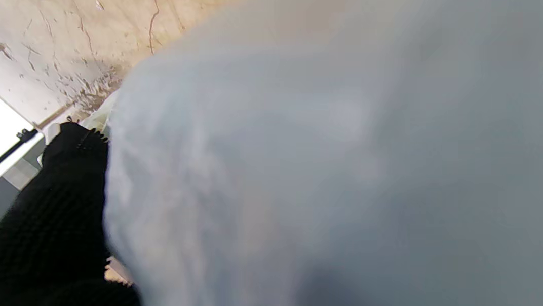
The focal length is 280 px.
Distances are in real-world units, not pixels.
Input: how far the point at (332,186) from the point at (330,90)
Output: Approximately 0.026 metres
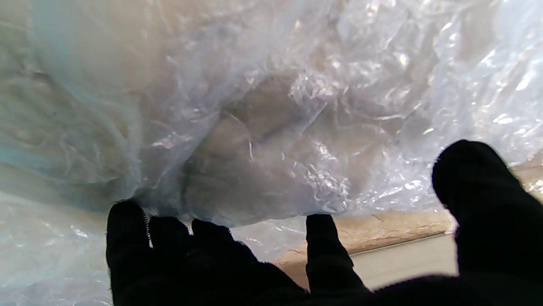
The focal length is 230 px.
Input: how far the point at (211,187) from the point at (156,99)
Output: Approximately 0.050 metres
